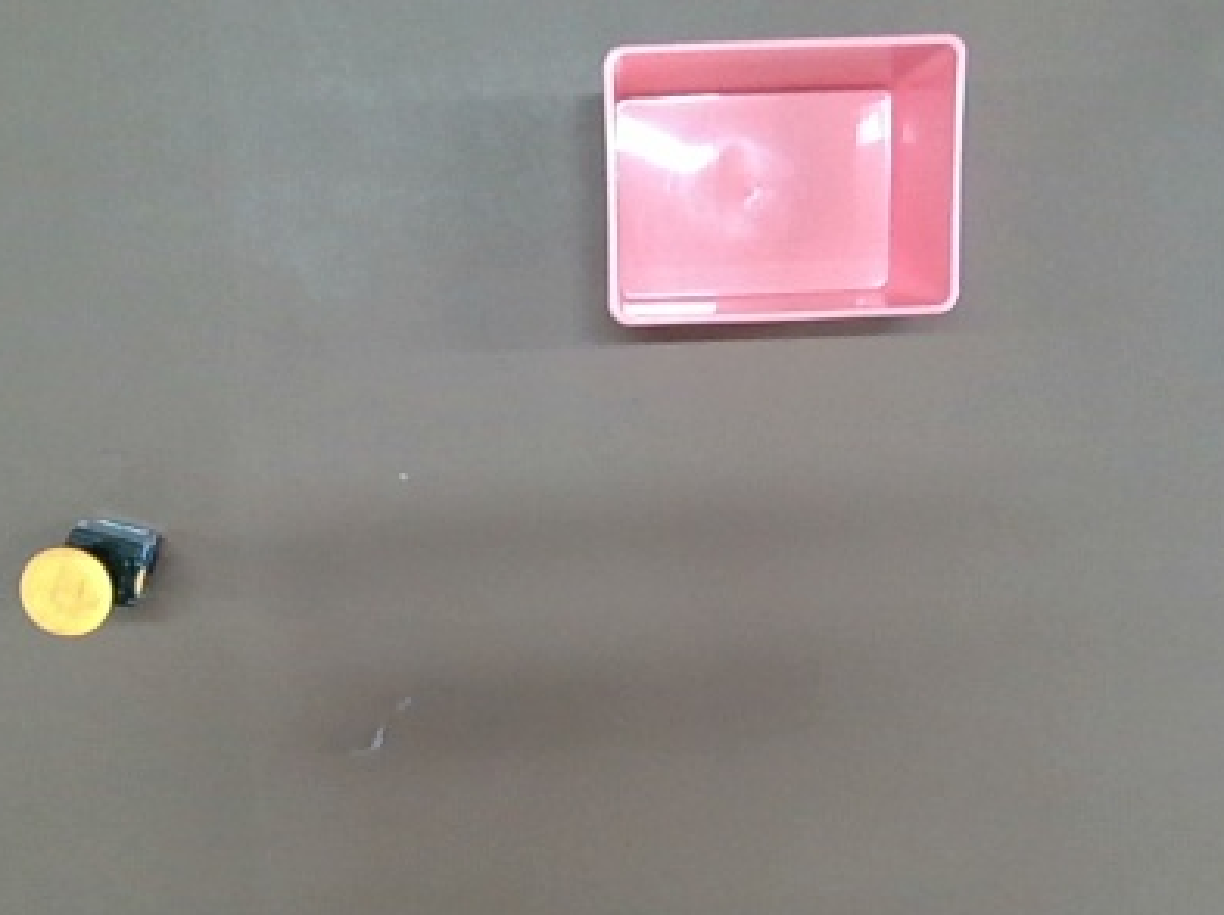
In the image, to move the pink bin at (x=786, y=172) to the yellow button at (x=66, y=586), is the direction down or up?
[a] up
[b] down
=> b
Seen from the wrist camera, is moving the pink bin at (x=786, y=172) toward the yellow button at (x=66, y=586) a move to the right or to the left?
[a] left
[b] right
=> a
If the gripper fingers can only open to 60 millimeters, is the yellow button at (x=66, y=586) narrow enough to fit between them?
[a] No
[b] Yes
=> b
